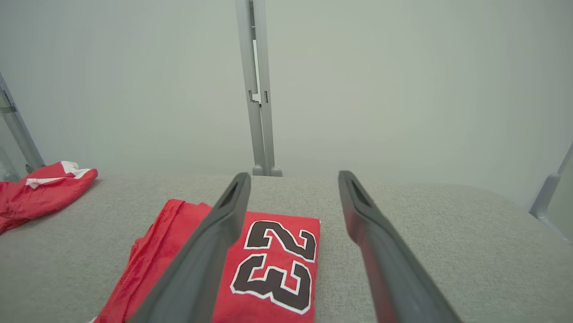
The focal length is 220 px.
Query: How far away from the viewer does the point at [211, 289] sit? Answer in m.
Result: From the viewpoint of this photo, the point at [211, 289] is 0.065 m away.
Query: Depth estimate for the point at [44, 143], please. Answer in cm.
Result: The range from the camera to the point at [44, 143] is 90.5 cm.
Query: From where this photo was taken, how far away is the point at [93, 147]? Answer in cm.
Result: From the viewpoint of this photo, the point at [93, 147] is 87.8 cm away.
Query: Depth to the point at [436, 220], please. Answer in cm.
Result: The point at [436, 220] is at a depth of 32.6 cm.
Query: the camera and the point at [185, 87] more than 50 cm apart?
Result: yes
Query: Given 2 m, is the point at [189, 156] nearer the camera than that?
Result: yes
